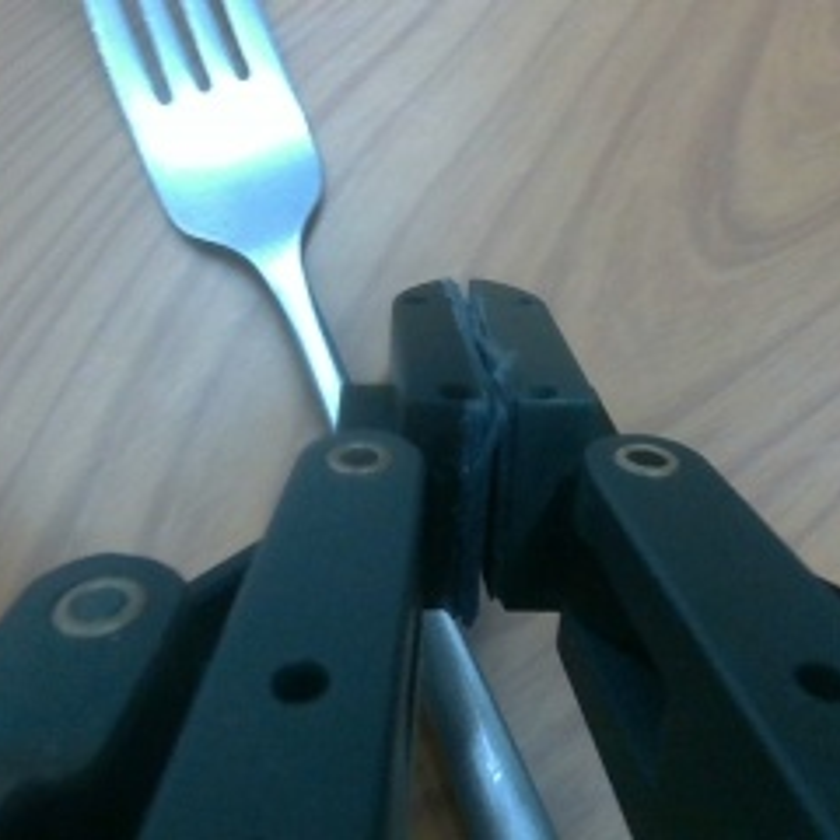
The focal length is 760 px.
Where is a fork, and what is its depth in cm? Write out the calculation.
Position in the image: (229, 159)
Endpoints: (177, 224), (320, 167)
Apparent size = √((320 − 177)² + (224 − 167)²) = 154 px
True size ≈ 2.2 cm
Distance from the camera = focal length × true size / apparent size = 760 × 2.2 / 154 = 10.9 cm
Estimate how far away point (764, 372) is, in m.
0.118
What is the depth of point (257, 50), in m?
0.109
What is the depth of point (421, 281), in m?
0.111
